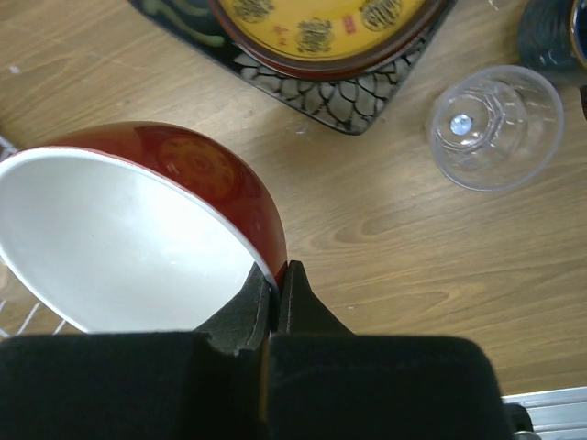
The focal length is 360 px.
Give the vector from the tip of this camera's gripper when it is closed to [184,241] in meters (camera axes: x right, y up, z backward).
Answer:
(-0.046, 0.010, -0.020)

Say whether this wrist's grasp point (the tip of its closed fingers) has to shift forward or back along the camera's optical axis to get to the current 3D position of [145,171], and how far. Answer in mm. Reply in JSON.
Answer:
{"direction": "back", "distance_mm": 52}

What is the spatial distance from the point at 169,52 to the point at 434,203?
230mm

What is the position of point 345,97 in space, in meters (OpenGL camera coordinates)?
(0.033, 0.083, -0.239)

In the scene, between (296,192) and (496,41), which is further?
(296,192)

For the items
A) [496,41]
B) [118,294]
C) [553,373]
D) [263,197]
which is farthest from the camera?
[553,373]

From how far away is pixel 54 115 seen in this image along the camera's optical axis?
0.303 m

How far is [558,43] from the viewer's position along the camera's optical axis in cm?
18.1

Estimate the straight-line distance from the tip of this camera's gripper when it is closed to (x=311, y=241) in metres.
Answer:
0.155

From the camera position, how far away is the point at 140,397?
3.1 centimetres

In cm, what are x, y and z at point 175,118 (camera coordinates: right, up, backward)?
(-9.6, 8.2, -28.6)

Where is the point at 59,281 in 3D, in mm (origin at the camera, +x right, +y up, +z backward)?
(-100, -25, -150)

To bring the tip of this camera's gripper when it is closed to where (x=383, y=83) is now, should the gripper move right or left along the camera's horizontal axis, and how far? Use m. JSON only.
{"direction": "right", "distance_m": 0.062}

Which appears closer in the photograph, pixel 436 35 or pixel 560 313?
pixel 436 35

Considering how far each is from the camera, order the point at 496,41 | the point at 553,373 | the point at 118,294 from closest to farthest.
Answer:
the point at 118,294 → the point at 496,41 → the point at 553,373

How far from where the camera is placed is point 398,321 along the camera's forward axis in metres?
0.314

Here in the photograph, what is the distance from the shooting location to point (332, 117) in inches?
9.40

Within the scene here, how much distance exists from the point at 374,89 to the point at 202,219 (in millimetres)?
143

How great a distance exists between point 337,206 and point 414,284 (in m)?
0.093

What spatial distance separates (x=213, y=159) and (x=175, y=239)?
67 mm

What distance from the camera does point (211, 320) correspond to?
8.8 centimetres

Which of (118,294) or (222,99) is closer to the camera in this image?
(118,294)

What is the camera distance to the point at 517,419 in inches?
12.60

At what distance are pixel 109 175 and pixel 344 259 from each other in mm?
203

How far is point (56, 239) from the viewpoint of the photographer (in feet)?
0.479

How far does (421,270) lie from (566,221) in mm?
109

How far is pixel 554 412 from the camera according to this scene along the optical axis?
0.318 meters
